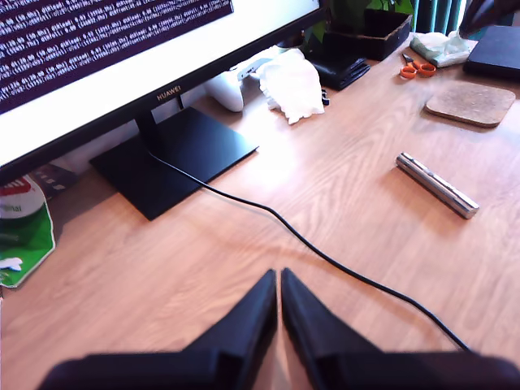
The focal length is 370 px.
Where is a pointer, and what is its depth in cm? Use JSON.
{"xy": [435, 184], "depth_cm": 40.4}
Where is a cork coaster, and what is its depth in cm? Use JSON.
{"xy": [470, 101], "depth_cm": 52.7}
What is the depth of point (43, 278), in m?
0.408
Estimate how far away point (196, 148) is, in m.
0.537
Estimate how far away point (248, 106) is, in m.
0.617
